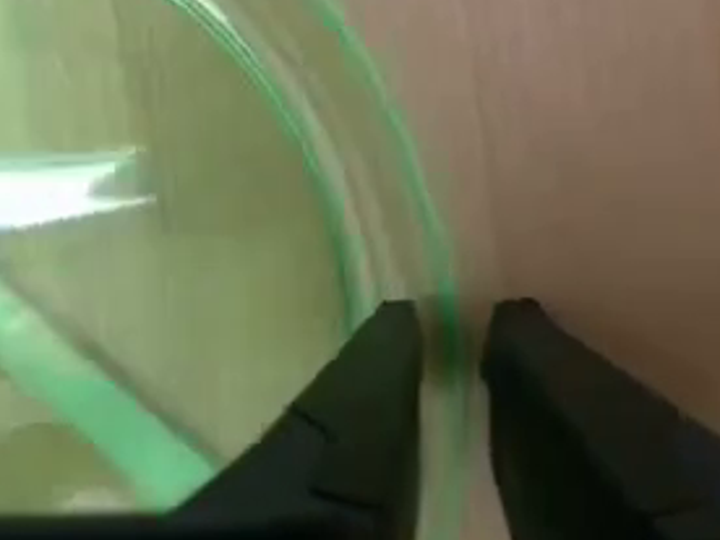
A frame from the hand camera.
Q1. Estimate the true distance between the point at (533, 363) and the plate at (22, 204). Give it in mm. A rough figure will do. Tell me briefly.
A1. About 84 mm, straight-line.

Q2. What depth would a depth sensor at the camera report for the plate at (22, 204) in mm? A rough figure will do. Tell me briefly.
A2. 131 mm from the camera.

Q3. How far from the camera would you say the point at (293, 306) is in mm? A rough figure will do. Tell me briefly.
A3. Depth: 120 mm.

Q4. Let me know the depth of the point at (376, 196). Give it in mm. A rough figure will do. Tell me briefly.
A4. Maybe 110 mm.

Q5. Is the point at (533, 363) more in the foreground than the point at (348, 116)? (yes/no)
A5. yes

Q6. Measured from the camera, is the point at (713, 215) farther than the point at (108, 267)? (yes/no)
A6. no

